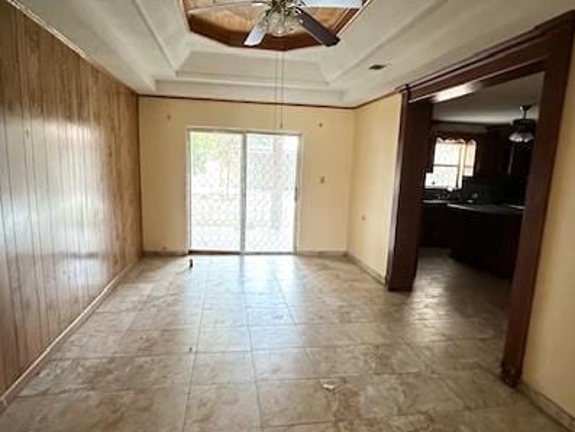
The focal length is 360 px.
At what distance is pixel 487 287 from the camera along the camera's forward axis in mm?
4549

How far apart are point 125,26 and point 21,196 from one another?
1466mm

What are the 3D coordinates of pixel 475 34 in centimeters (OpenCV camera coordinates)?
(127, -122, 253)

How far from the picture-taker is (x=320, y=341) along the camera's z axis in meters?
3.02

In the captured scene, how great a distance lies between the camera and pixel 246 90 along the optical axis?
4867mm

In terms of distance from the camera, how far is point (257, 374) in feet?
8.19

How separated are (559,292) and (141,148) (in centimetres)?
510

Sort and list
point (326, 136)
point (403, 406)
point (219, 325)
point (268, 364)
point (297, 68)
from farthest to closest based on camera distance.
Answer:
point (326, 136)
point (297, 68)
point (219, 325)
point (268, 364)
point (403, 406)

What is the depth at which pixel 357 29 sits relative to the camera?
2.99 meters

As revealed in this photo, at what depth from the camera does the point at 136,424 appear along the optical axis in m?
1.97

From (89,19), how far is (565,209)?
10.8 ft

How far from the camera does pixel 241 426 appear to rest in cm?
198

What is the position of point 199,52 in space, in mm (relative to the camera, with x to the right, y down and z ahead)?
(-1013, -1850, 4268)

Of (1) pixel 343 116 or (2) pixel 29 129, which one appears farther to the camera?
(1) pixel 343 116

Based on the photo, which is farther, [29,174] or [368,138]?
[368,138]

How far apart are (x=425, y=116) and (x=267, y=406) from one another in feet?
11.1

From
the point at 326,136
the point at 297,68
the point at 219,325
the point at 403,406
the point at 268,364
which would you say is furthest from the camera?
the point at 326,136

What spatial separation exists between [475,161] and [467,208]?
6.91 ft

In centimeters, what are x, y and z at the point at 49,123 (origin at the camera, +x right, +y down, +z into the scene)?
(-169, -65, 263)

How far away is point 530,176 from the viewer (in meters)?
2.37

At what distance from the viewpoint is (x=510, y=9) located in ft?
7.02

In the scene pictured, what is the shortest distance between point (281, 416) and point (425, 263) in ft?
13.8
